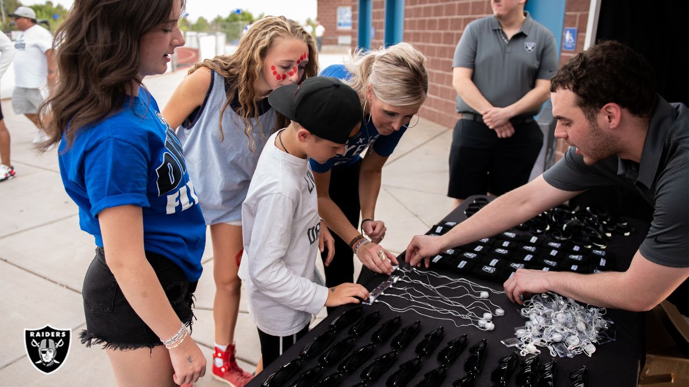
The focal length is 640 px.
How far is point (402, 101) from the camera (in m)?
2.061
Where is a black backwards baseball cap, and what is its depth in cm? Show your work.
Position in the image: (320, 107)
Opposite edges: (271, 93), (360, 118)
Size in pixels = √((360 − 271)² + (118 − 93)²) = 92 px
Real size ≈ 25.3 cm
Depth = focal length × real size / size in pixels = 640 × 25.3 / 92 = 176.0 cm
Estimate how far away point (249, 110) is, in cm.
220.2
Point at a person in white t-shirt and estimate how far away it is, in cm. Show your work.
Position in the image: (295, 213)
Opposite edges: (266, 365), (315, 76)
Size in pixels = √((315 − 266)² + (365 − 76)²) = 293 px
Real size ≈ 83.8 cm
Depth = focal length × real size / size in pixels = 640 × 83.8 / 293 = 183.0 cm
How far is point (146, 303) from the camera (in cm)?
151.3
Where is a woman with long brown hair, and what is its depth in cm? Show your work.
Position in the image: (234, 148)
Opposite edges: (215, 377), (256, 21)
Size in pixels = √((256 − 215)² + (377 − 21)²) = 358 px
Real size ≈ 126.1 cm
Depth = focal length × real size / size in pixels = 640 × 126.1 / 358 = 225.4 cm
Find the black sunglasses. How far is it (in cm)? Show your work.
Position in the image: (472, 364)
Opposite edges: (462, 386), (485, 338)
Size in pixels = √((485 − 462)² + (386 − 338)²) = 53 px
Real size ≈ 13.6 cm
Depth = focal length × real size / size in pixels = 640 × 13.6 / 53 = 164.2 cm
